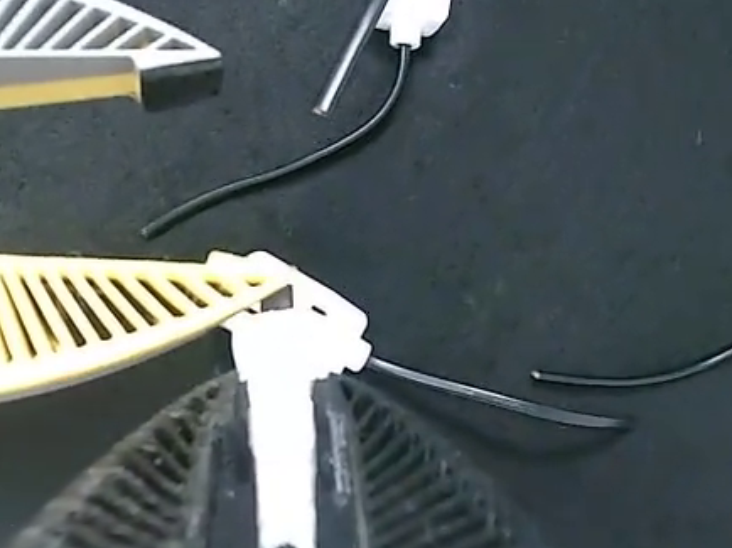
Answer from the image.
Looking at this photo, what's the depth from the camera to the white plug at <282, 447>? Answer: It's 4.9 inches away.
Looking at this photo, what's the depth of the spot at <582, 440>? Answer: It's 12.1 inches away.
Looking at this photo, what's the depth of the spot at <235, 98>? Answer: It's 11.2 inches away.
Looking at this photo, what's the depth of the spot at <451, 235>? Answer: It's 11.9 inches away.
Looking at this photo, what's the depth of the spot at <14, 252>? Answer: It's 10.3 inches away.
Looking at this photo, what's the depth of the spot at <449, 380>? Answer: It's 11.7 inches away.
